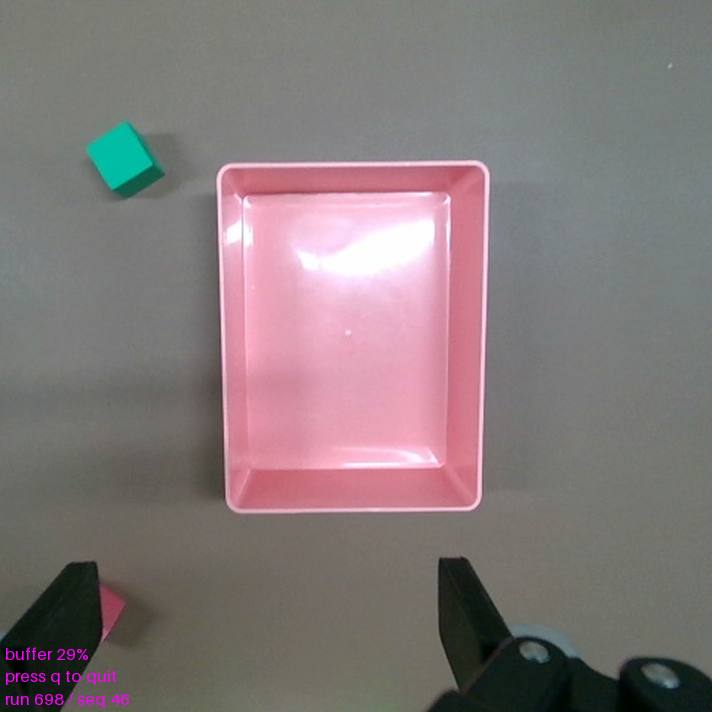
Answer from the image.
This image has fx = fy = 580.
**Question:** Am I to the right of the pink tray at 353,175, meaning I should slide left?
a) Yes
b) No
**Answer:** b)

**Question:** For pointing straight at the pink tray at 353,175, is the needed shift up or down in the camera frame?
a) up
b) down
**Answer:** a)

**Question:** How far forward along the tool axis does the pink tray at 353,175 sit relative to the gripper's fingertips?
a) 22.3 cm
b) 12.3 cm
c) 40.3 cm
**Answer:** c)

